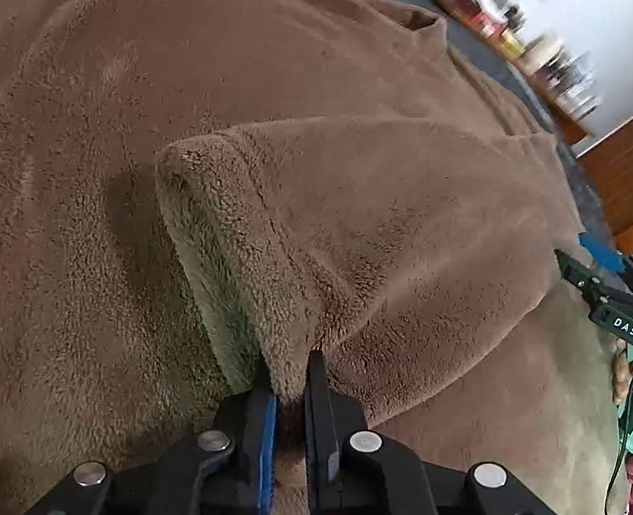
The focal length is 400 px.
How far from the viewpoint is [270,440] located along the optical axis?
0.082 metres

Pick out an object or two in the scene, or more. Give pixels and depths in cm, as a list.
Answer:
- sleeve cuff [219, 217]: 11.9 cm

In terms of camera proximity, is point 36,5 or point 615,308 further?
point 615,308

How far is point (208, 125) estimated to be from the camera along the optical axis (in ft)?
0.566

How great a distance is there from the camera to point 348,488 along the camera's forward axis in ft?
0.235

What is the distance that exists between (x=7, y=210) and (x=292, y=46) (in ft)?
0.646

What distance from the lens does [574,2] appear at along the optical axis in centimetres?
171.5

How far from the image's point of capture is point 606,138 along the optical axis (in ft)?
11.085

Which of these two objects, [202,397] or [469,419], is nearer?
[202,397]

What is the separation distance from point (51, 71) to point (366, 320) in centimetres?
17.4

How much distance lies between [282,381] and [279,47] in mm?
204

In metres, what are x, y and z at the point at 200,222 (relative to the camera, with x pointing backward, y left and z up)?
(-0.122, 0.036, 0.011)

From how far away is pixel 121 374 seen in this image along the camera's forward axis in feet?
0.358

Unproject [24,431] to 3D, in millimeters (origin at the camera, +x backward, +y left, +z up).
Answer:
(-82, 80, -49)

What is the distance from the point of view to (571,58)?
7.252 feet

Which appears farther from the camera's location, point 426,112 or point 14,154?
point 426,112

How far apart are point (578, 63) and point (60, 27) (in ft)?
10.641

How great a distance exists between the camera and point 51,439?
8.5 cm
